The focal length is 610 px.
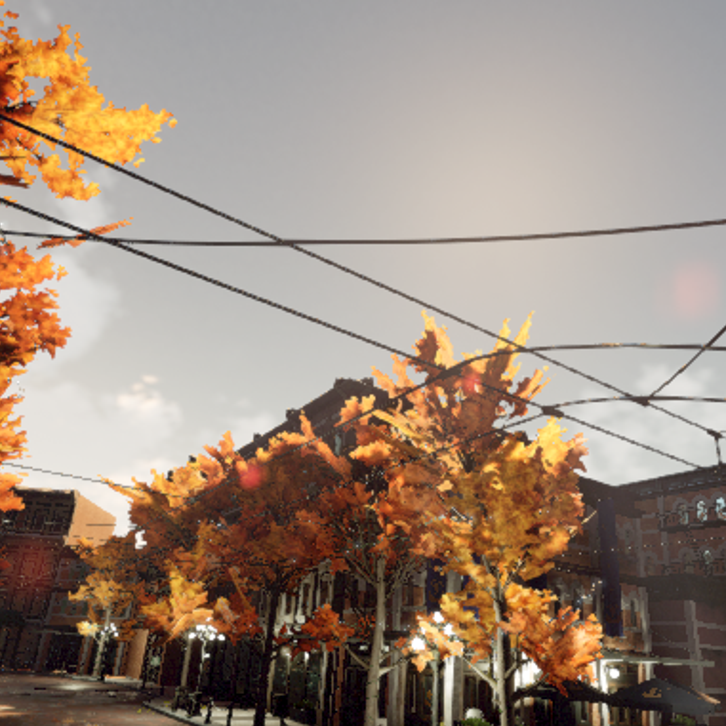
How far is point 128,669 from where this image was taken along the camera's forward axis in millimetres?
44826

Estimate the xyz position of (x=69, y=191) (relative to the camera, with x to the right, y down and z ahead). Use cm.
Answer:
(-451, -256, 982)

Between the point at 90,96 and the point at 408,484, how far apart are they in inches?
362

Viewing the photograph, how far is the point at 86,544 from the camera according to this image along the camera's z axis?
4501 cm

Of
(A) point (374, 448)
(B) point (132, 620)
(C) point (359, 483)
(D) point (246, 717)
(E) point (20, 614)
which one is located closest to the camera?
(A) point (374, 448)

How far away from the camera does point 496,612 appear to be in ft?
39.9

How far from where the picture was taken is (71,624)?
156 ft

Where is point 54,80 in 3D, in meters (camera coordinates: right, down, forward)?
(-4.04, -3.63, 8.54)

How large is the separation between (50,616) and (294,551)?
41.5 metres

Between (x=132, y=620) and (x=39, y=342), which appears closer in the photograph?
(x=39, y=342)

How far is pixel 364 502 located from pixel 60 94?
12.2 metres

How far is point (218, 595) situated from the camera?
35.7 meters

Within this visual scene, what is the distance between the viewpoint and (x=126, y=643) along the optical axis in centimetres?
4607

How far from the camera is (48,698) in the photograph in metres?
27.4

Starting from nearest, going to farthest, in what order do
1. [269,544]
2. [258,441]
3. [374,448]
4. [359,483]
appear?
[374,448], [359,483], [269,544], [258,441]

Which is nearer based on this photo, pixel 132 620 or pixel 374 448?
pixel 374 448

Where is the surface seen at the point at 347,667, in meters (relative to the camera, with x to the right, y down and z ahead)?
(-0.58, 11.91, 22.56)

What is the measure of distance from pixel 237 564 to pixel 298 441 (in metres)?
5.07

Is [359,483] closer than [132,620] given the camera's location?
Yes

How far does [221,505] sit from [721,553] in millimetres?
24174

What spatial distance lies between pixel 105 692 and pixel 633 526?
2881 cm

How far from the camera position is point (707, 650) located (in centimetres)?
2335

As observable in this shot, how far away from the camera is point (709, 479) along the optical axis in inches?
1169
